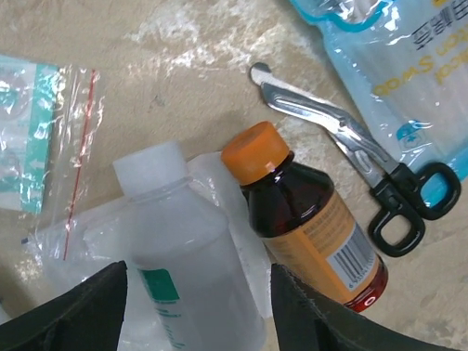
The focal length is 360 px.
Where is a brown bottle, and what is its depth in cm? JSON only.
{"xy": [299, 214], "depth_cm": 16.0}
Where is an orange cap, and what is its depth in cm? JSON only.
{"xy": [258, 149], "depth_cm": 15.5}
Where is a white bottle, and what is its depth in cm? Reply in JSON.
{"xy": [184, 250], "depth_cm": 14.1}
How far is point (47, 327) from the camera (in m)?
0.083
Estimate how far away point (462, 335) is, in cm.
25.1
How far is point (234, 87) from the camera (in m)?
0.181
